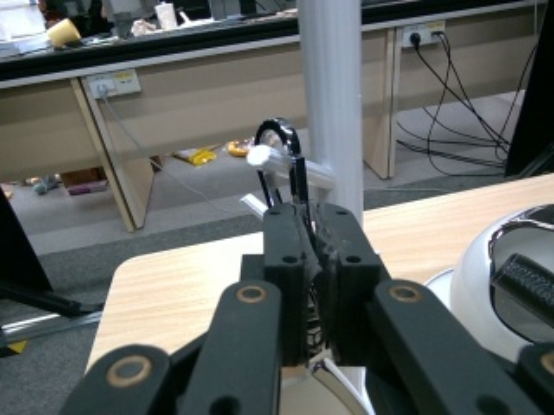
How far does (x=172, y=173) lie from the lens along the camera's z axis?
2.169 m

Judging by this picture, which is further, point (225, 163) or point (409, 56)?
point (225, 163)

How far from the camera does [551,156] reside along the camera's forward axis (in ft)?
4.189

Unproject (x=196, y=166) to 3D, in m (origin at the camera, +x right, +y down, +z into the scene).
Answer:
(-0.478, -0.242, 2.231)

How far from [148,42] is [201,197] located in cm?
95.1

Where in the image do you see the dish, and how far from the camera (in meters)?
[489, 260], 0.219 meters

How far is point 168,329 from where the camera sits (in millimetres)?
335

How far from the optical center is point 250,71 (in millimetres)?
1466

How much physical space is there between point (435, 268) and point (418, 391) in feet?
1.122

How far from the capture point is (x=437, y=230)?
41.9cm

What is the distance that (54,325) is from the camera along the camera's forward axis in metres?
1.192

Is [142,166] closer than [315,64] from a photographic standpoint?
No

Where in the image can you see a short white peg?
(265,158)

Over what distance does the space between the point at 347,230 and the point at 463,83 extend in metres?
1.866

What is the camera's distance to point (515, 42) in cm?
161.9

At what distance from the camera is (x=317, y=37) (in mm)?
118

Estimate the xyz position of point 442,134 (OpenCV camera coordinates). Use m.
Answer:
(0.909, -0.405, 2.066)

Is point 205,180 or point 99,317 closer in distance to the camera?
point 99,317

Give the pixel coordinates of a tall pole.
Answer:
(333, 85)

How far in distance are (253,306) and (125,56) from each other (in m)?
1.111
